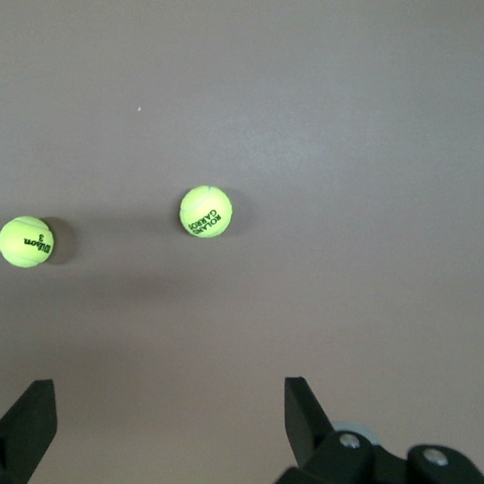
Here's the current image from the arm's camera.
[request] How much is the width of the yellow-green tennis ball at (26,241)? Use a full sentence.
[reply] The yellow-green tennis ball at (26,241) is roughly 6.6 centimeters across.
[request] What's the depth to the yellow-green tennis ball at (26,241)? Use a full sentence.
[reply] From where the picture was taken, the yellow-green tennis ball at (26,241) is about 49.7 centimeters away.
